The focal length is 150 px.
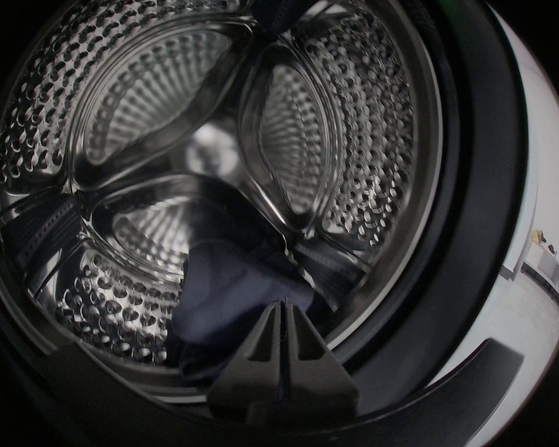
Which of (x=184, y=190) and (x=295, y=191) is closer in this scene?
(x=184, y=190)

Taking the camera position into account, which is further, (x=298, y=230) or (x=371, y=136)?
(x=298, y=230)

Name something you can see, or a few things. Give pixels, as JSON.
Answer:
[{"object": "navy garment", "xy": [233, 297]}, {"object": "steel drum", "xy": [291, 145]}]

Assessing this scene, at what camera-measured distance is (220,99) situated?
0.169m

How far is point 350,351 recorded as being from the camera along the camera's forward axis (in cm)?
8.6

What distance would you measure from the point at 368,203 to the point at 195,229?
30.1 cm

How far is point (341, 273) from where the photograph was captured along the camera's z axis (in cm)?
19.7

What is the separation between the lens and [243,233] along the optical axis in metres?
0.274

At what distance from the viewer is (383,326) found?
0.296 ft

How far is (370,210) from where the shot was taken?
234mm

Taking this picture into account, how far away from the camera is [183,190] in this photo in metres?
0.205

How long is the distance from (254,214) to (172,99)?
0.225 metres

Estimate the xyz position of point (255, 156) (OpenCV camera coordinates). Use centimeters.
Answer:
(-3.7, -10.6, 22.9)

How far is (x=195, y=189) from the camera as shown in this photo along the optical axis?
0.212 meters

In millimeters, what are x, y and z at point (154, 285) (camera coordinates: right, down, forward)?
(-219, 112, 209)

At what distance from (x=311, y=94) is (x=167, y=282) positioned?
1.518ft

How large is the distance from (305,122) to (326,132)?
0.052 metres
